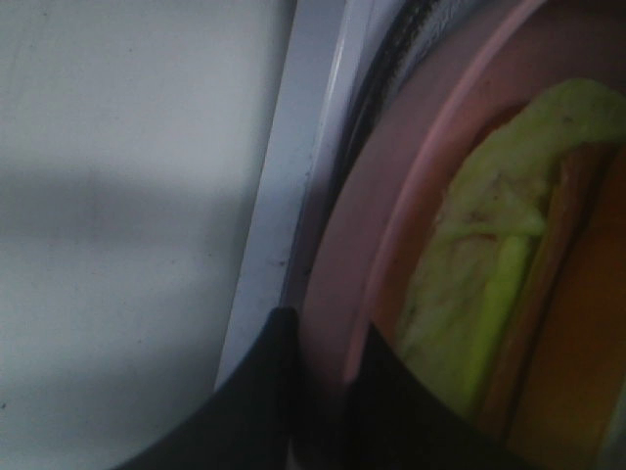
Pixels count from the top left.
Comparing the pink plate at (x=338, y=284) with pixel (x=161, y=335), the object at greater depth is pixel (x=161, y=335).
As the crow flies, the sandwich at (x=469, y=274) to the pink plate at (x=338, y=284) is 4 centimetres.
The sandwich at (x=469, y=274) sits 12 centimetres from the camera.
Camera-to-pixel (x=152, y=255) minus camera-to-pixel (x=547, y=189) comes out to 5 centimetres.
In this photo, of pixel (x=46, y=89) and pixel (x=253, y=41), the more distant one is pixel (x=253, y=41).
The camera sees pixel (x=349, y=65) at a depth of 14 centimetres.
